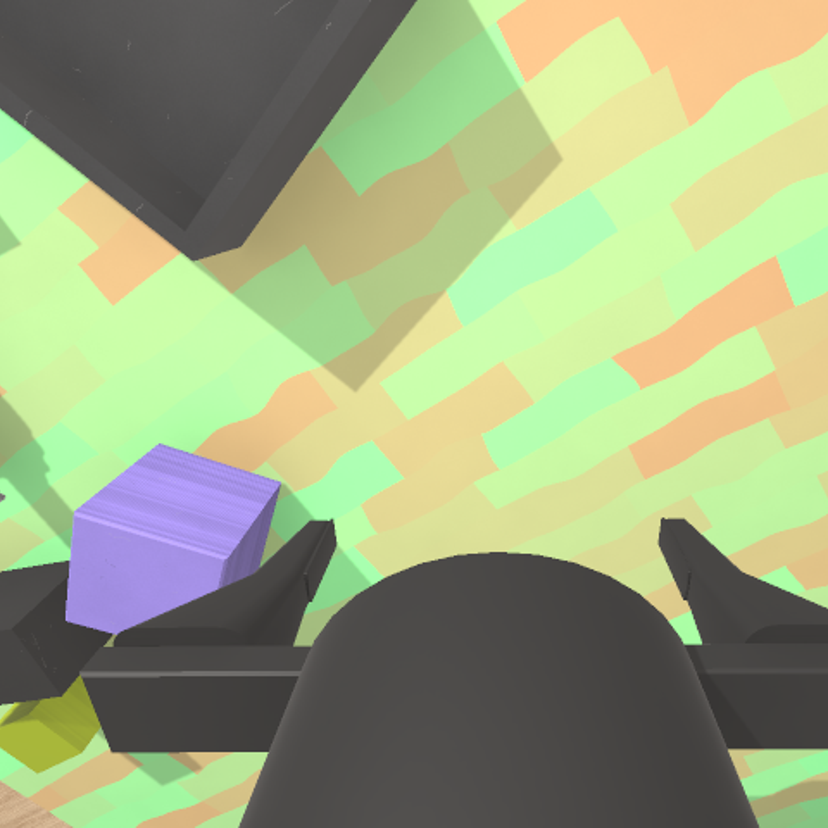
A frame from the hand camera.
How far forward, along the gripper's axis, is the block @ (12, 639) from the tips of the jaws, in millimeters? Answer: 63 millimeters
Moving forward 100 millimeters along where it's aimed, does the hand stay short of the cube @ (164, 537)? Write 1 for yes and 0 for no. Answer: 0
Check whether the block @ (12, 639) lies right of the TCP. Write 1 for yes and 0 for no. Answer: 0
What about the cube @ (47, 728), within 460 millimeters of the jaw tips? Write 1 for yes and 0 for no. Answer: 1
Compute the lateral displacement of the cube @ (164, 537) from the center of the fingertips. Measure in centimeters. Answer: 12.0 centimeters left
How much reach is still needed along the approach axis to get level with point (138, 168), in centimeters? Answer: 8.4 centimeters
